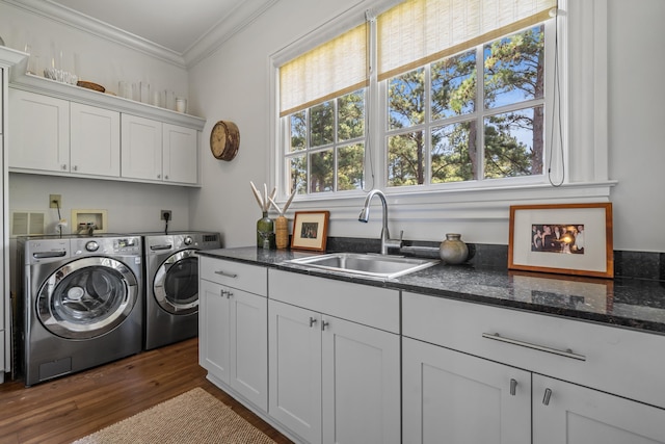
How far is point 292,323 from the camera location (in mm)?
1440

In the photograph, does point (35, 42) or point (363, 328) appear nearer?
point (363, 328)

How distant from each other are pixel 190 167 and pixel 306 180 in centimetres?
151

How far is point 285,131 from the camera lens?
2.53m

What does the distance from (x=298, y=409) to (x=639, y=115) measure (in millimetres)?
1783

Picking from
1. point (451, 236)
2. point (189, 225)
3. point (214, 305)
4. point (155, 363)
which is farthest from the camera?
point (189, 225)

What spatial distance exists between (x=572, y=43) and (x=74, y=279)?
3.15 m

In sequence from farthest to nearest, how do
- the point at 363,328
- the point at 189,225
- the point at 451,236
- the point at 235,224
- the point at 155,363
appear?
the point at 189,225, the point at 235,224, the point at 155,363, the point at 451,236, the point at 363,328

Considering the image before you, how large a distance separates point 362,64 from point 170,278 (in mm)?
2291

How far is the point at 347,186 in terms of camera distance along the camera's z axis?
2.16m

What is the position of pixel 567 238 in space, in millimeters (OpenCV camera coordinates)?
(906, 64, 1193)

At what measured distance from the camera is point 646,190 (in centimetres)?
110

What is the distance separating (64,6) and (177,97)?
3.36 feet

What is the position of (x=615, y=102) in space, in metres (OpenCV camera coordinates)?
(1.05, -0.44, 1.15)

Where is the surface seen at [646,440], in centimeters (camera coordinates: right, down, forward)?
(70, 48, 69)

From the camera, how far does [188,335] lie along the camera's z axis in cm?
281

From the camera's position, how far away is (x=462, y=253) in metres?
1.41

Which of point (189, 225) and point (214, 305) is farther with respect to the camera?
point (189, 225)

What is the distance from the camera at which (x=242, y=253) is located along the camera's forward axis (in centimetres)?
197

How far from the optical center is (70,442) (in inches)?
60.0

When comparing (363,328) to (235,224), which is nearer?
(363,328)

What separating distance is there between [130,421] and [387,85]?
7.89 ft

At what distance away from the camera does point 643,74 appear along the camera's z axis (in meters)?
1.10
